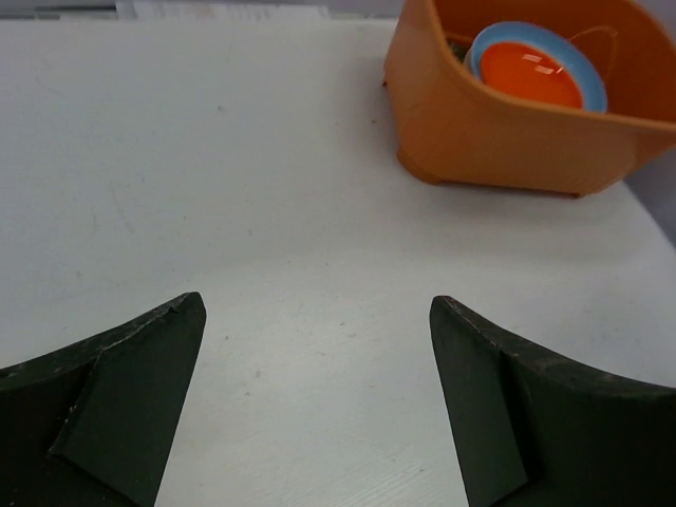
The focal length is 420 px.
which is nearer, point <283, 400> or point <174, 163>
point <283, 400>

Estimate the distance between the camera and point <127, 149>. Give it in millimetres.
454

does the camera sit more than 600 millimetres from point <491, 120>
No.

Report the depth value at point <476, 211>. Give it in millimetres.
546

What is the depth value of point <247, 279>, in millimetres?
421

i need the depth for point <289, 352>
Give it in millimetres.
399

